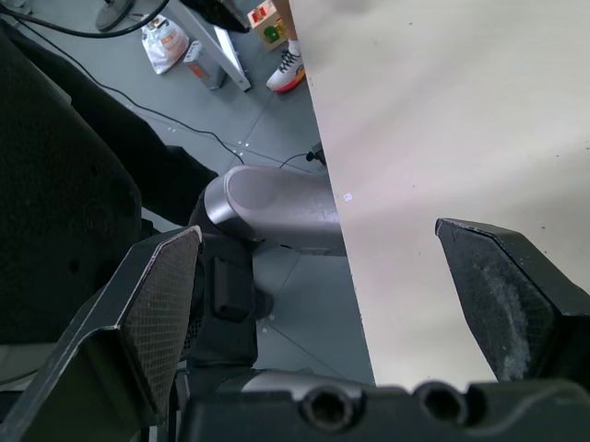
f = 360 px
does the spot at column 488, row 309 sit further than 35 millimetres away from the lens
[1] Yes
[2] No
1

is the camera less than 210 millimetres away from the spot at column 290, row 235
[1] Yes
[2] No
2

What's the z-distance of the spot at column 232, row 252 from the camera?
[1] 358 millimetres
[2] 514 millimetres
1

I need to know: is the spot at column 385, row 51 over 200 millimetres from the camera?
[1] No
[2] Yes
2

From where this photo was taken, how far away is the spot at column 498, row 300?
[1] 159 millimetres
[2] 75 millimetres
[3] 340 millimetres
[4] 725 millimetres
2

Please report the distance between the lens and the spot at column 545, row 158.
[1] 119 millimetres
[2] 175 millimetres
2

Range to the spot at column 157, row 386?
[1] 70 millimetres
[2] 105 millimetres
1

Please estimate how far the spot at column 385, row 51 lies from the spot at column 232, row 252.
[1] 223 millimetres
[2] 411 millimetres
1

